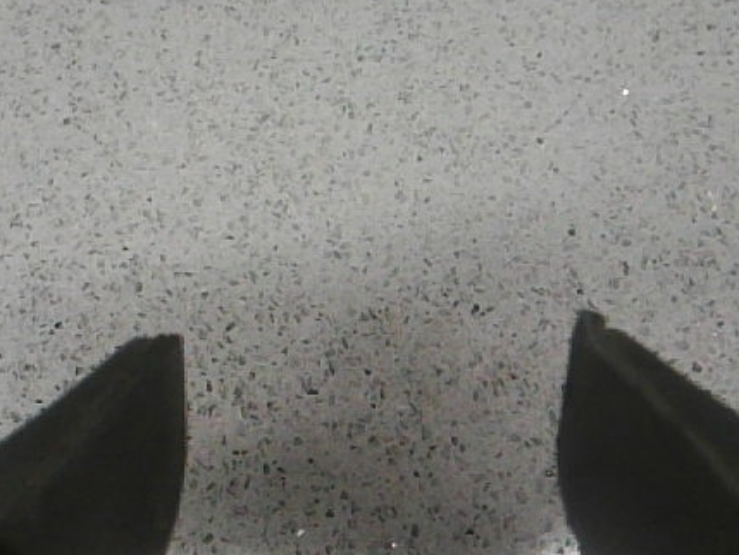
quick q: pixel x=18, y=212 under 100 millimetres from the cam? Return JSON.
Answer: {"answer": false}
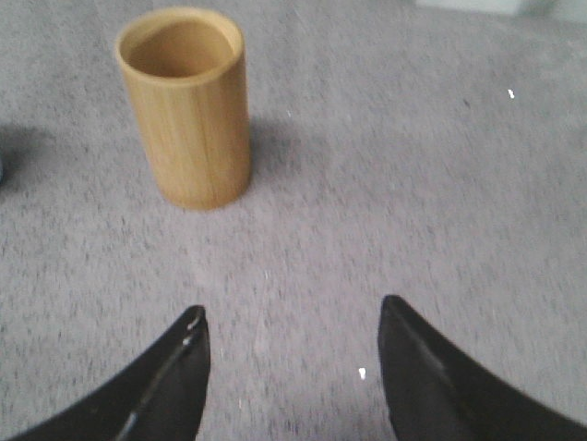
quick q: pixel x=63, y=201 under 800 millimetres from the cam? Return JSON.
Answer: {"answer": true}
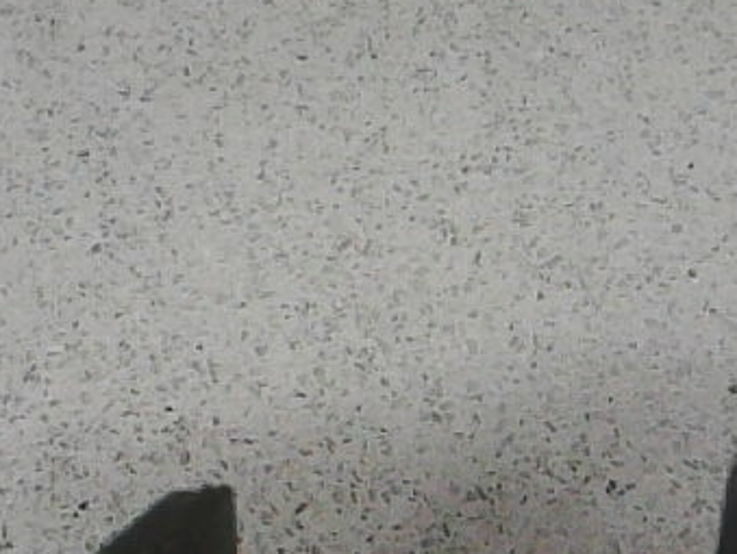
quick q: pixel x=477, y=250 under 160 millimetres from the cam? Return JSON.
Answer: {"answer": false}
